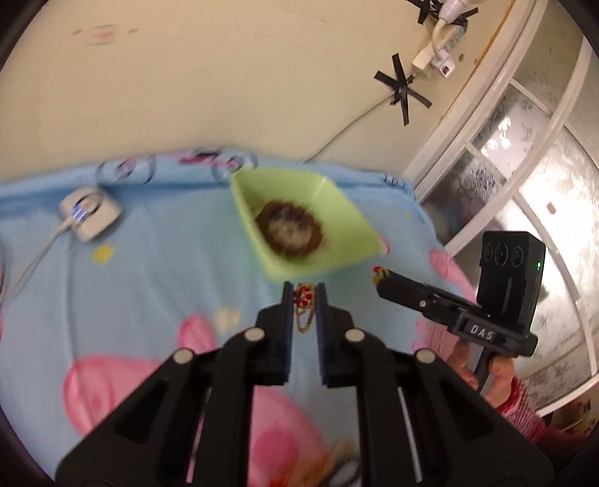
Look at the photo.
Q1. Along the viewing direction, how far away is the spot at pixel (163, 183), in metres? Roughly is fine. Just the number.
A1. 0.25

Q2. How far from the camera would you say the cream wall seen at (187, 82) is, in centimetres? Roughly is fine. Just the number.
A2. 21

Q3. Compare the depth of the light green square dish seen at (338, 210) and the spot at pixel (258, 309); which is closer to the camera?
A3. spot at pixel (258, 309)

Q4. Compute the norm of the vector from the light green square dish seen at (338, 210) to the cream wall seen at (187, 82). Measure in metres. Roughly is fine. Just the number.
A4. 0.28

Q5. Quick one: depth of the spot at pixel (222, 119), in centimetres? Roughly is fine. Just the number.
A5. 28

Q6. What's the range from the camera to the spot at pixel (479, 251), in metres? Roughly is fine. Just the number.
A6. 0.51

